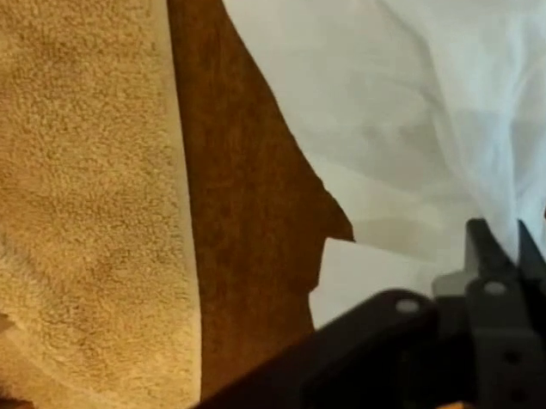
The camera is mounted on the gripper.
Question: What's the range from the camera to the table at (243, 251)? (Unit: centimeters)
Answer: 28.7 cm.

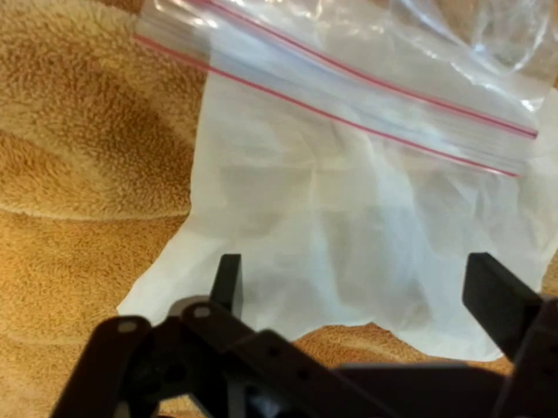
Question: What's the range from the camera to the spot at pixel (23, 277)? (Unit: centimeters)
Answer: 24.3 cm.

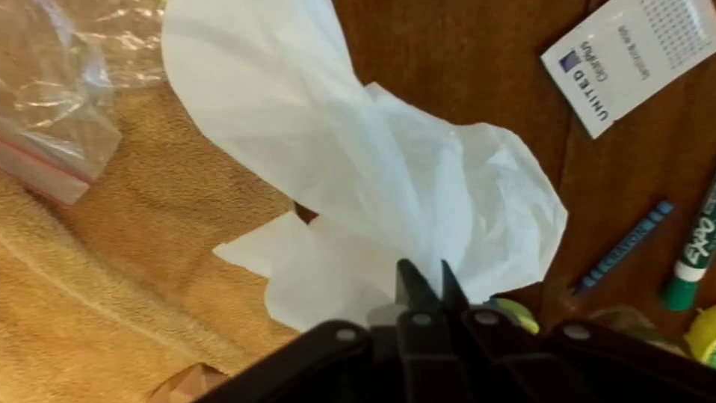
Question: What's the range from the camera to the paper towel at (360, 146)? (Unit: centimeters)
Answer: 15.3 cm.

